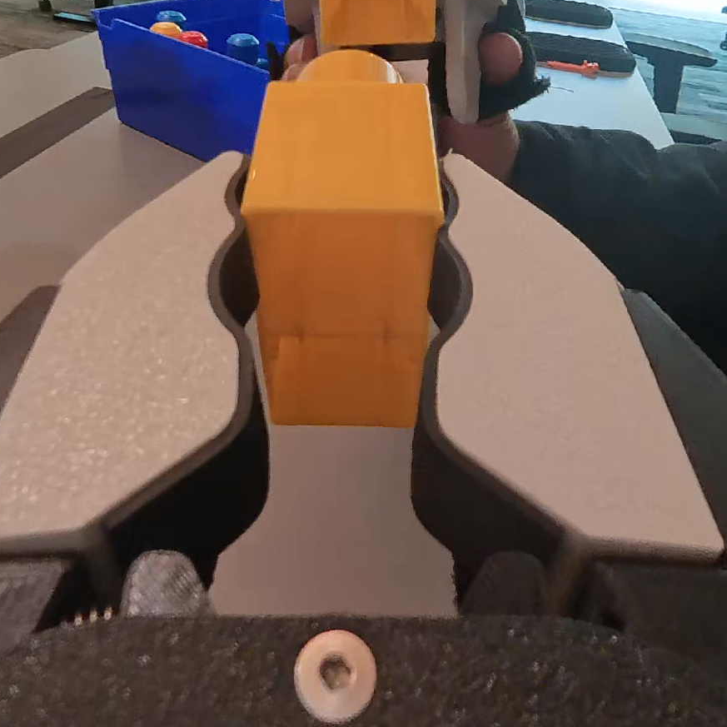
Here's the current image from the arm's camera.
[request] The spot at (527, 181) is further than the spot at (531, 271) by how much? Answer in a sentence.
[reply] In this image, the spot at (527, 181) is behind the spot at (531, 271) by roughly 24.1 centimetres.
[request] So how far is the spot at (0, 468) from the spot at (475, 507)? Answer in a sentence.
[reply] The distance separating the spot at (0, 468) and the spot at (475, 507) is roughly 4.8 centimetres.
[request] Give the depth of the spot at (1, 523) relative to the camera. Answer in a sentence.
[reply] The camera sees the spot at (1, 523) at a depth of 6.7 centimetres.
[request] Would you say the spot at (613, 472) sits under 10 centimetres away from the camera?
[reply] Yep.
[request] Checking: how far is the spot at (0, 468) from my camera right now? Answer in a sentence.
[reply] From where the picture was taken, the spot at (0, 468) is about 7.1 centimetres away.
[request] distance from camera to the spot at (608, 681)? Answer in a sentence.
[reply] The picture puts the spot at (608, 681) at a depth of 5.6 centimetres.
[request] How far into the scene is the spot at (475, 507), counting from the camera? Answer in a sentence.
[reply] From the lens, the spot at (475, 507) is about 7.5 centimetres away.
